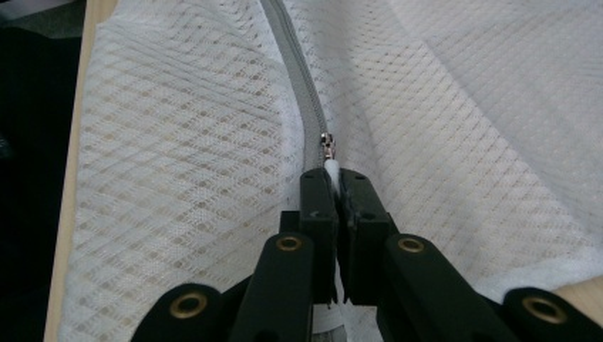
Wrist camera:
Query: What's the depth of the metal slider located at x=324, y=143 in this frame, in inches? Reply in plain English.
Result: The metal slider located at x=324, y=143 is at a depth of 4.7 in.
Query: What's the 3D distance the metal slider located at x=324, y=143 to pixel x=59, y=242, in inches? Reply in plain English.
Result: The distance separating the metal slider located at x=324, y=143 and pixel x=59, y=242 is roughly 5.1 in.
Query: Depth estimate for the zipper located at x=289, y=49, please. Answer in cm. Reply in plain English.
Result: The range from the camera to the zipper located at x=289, y=49 is 15.5 cm.
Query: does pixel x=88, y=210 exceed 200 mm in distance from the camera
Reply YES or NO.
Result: NO
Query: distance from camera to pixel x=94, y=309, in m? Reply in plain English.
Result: Seen from the camera, pixel x=94, y=309 lies at a depth of 0.126 m.
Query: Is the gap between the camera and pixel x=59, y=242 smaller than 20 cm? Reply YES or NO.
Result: YES
